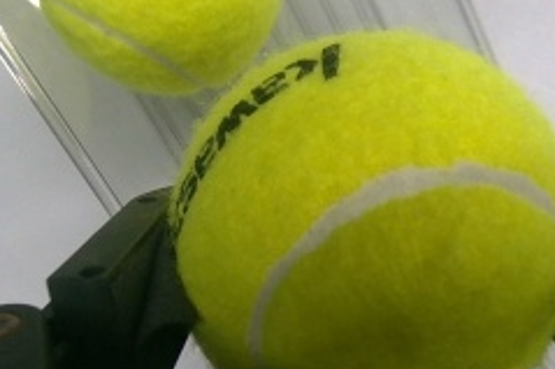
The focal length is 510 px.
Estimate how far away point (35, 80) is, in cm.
17.8
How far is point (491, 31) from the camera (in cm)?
18.9
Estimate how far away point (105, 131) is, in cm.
18.5
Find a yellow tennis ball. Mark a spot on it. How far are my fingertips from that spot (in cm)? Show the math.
Where the fingertips would meet: pixel (363, 229), depth ~ 10.8 cm
Yellow tennis ball: pixel (168, 29), depth ~ 12.3 cm
Forward = object depth - fingertip depth = 12.3 - 10.8 = 1.5 cm
Right of the fingertips ~ -4.7 cm
Down from the fingertips ~ -5.0 cm
Distance = sqrt(forward**2 + right**2 + down**2) = sqrt(1.5**2 + (-4.7)**2 + (-5.0)**2) = 7.0 cm
